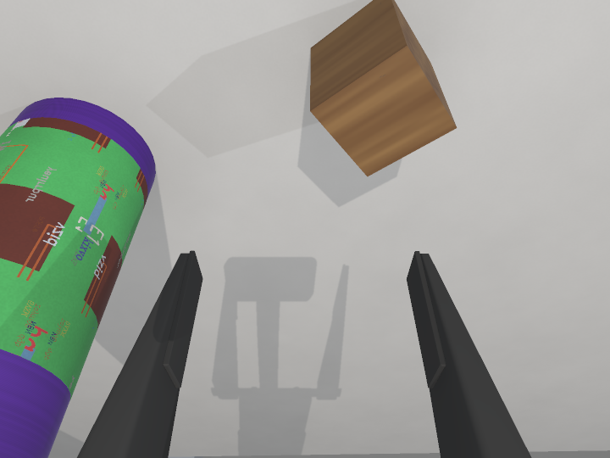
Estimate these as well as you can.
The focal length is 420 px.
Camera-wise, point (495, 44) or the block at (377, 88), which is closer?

the block at (377, 88)

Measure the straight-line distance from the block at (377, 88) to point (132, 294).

23.0 cm

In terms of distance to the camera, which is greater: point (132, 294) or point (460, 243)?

point (132, 294)

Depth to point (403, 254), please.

25.2 cm

